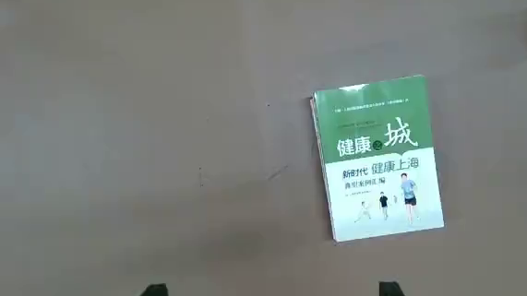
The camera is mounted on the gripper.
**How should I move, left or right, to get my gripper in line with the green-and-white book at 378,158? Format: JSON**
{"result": "right"}

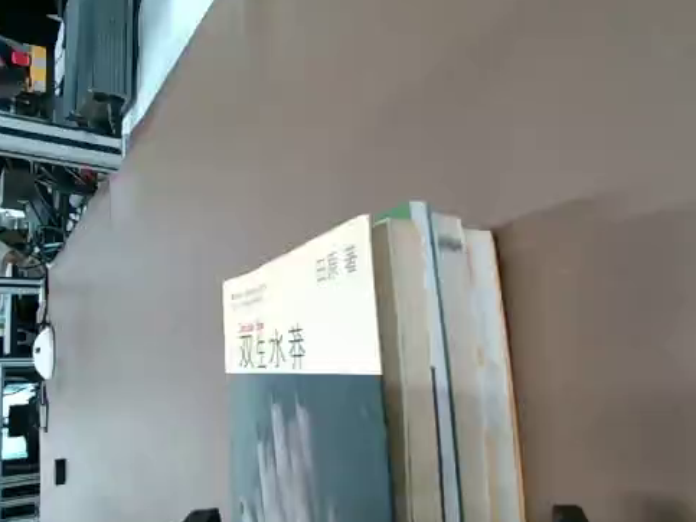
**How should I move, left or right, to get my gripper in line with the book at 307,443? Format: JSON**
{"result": "left"}

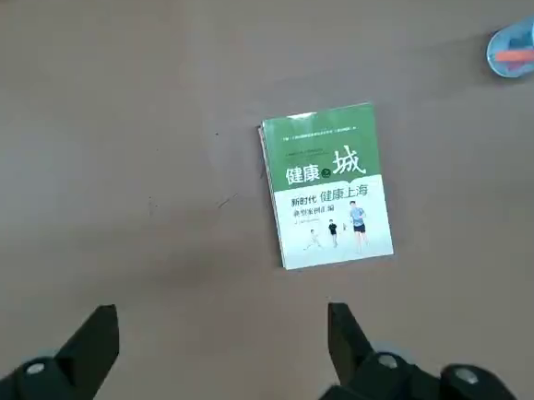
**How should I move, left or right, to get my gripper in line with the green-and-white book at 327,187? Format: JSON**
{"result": "right"}

